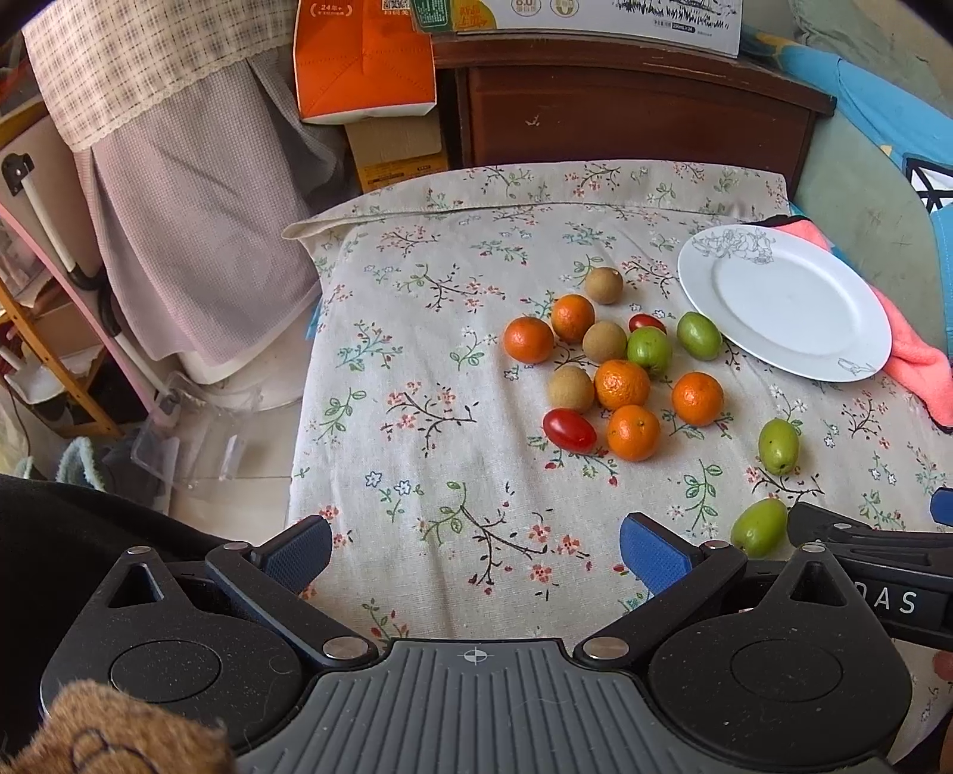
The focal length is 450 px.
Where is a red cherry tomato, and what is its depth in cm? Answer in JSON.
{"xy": [570, 431], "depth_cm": 23.3}
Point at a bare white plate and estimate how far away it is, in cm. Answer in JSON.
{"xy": [792, 305], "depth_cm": 29.7}
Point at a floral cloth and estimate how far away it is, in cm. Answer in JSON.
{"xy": [471, 527], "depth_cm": 22.1}
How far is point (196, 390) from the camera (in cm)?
67.1
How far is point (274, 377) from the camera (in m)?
0.65
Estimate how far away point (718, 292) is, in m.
0.31
